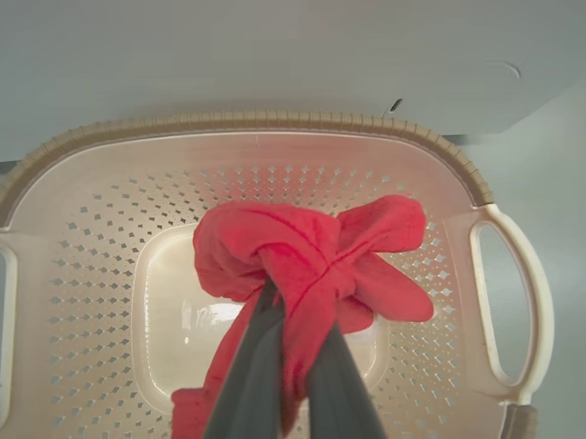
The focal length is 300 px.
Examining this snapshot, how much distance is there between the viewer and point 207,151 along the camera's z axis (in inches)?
7.10

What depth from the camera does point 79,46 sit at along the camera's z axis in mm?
142

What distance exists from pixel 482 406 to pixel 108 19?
0.839 feet

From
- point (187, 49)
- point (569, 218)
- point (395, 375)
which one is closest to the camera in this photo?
point (187, 49)

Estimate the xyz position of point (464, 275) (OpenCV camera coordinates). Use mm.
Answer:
(90, 30, 158)

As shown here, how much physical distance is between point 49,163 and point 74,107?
5.5cm

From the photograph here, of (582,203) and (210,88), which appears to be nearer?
(210,88)

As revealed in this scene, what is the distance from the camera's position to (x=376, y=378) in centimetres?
22.8

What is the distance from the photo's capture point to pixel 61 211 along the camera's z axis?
0.185 meters

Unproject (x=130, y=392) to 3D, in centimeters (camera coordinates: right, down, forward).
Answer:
(-12.5, 13.4, 22.8)

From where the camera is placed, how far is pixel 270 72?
18.7 cm

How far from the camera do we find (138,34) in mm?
143

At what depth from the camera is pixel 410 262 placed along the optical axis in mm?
197

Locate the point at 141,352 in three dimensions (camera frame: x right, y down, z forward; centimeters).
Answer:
(-12.4, 11.0, 24.4)

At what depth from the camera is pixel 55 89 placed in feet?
0.557

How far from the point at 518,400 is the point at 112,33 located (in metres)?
0.255

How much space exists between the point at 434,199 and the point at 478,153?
0.733ft

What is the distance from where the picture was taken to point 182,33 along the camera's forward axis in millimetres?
146

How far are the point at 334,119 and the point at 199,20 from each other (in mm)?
83

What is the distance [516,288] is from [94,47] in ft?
1.310

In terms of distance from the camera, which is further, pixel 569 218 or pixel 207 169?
pixel 569 218

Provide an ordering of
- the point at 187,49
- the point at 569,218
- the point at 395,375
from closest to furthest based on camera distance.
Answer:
the point at 187,49, the point at 395,375, the point at 569,218

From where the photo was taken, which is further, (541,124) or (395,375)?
(541,124)
